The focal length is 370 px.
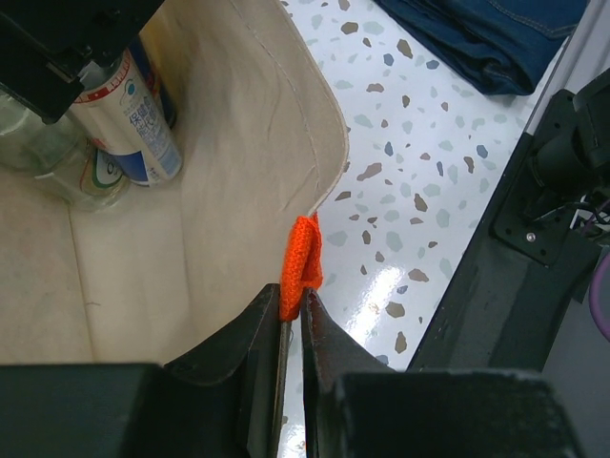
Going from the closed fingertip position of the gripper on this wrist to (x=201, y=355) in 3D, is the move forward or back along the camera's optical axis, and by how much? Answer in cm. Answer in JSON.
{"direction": "back", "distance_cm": 6.9}

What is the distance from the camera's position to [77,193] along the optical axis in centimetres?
29.3

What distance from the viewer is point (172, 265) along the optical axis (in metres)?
0.341

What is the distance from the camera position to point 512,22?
0.395m

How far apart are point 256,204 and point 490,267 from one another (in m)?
0.258

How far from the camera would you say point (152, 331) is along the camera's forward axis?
327 mm

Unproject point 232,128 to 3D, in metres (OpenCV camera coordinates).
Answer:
(-0.052, -0.068, 0.243)

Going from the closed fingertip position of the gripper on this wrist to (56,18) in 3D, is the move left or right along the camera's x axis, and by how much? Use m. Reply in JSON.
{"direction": "left", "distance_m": 0.084}

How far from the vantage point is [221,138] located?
0.263 meters

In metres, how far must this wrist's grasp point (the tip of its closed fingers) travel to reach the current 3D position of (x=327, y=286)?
0.208

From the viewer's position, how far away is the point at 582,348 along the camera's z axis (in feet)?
1.170

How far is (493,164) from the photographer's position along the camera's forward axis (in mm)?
399

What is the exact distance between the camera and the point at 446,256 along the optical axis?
1.217ft

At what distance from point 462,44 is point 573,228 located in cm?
23.0

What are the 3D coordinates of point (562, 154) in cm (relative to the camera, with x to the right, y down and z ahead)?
(23.5, -7.3, 34.3)

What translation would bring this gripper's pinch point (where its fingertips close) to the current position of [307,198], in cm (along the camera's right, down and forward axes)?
(0.6, -4.0, 3.2)

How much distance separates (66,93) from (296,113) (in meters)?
0.098

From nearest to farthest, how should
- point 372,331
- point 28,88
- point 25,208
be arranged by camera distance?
point 28,88, point 25,208, point 372,331

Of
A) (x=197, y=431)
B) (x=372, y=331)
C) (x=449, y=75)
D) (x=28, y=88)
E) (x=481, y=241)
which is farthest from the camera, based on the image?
(x=449, y=75)

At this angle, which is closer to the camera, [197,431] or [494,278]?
[197,431]

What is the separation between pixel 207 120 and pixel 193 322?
175mm

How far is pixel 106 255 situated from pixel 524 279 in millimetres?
402

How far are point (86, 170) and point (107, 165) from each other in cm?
2.1

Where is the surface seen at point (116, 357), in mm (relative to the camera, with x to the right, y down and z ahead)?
(-169, 108, 320)

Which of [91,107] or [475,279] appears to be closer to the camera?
[91,107]

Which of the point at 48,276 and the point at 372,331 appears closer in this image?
the point at 48,276

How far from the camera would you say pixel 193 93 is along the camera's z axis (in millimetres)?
285
